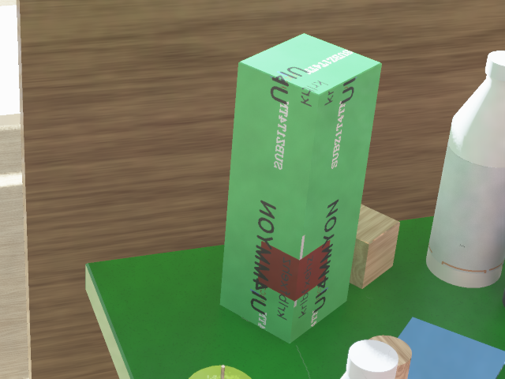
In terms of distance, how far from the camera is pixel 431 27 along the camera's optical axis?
1252mm

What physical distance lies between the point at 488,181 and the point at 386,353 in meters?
0.278

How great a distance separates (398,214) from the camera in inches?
54.27

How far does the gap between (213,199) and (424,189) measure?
274 millimetres

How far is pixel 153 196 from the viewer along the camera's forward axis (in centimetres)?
124.2

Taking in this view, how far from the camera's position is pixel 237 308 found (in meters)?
0.908

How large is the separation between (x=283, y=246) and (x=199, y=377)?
133mm

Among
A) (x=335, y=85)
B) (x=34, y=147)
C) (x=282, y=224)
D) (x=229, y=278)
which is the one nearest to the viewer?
(x=335, y=85)

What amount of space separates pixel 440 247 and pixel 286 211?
193mm

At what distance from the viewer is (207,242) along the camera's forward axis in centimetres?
130.0

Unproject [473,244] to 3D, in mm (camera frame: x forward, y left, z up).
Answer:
(946, -185, -46)

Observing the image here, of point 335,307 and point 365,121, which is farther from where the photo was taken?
point 335,307

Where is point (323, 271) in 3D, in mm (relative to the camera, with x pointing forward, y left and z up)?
(882, -56, -64)

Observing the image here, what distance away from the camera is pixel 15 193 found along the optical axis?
2.389 m

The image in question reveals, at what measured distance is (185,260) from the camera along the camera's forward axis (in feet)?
3.184

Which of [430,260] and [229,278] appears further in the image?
[430,260]

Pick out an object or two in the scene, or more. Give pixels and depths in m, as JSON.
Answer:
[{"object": "box", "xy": [296, 182], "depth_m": 0.815}]

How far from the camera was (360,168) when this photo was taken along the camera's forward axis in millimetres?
864
